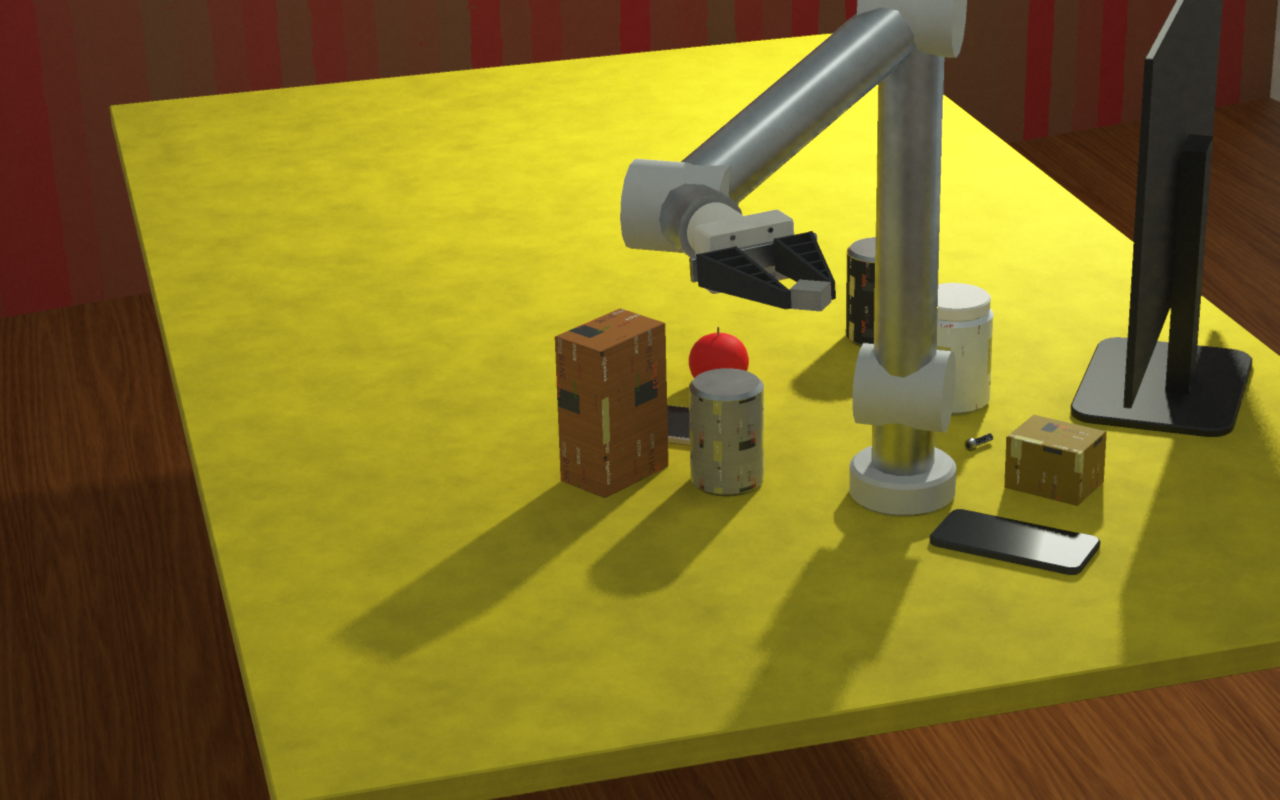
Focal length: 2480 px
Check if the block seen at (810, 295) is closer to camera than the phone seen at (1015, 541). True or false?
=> true
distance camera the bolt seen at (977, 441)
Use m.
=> That's 2.55 m.
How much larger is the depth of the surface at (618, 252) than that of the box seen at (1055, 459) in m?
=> Around 0.67 m, I think.
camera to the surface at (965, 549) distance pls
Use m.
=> About 2.34 m from the camera.
